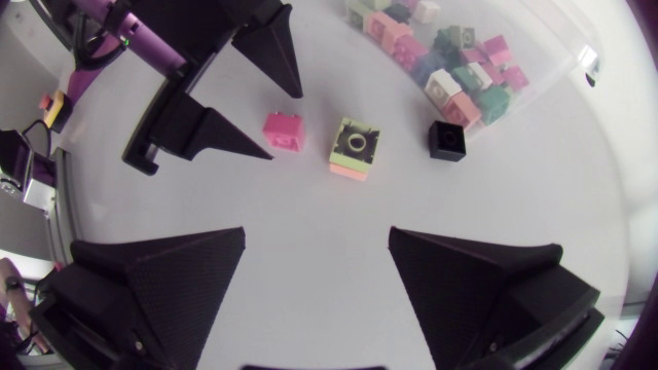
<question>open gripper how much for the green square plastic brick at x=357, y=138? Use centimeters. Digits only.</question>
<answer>3.0</answer>
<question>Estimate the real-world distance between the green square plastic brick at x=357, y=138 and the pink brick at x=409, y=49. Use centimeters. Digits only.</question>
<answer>13.3</answer>
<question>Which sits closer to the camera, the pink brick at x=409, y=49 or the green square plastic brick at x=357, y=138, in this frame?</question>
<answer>green square plastic brick</answer>
